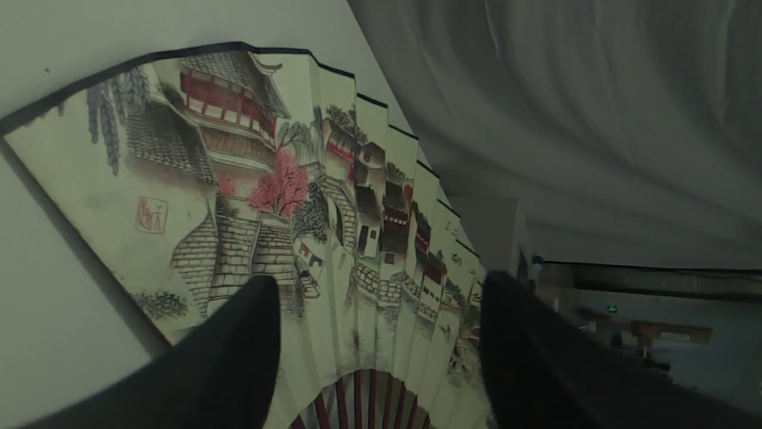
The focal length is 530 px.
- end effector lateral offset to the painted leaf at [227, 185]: left by 7.2 cm
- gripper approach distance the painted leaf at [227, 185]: 14.2 cm
